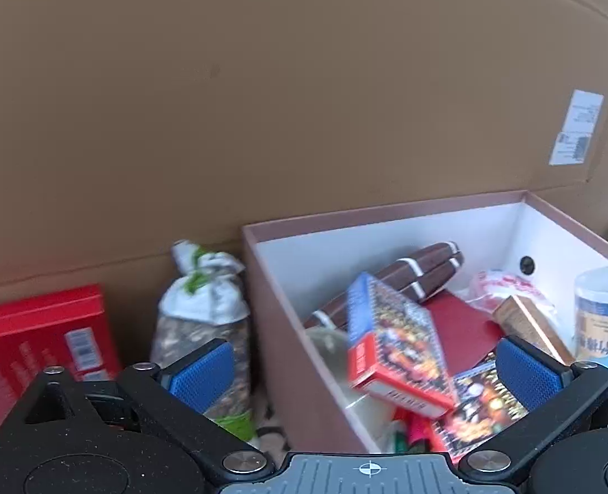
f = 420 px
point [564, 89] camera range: 33 centimeters
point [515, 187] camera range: 38 centimeters
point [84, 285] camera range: 25 centimeters
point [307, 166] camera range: 27 centimeters
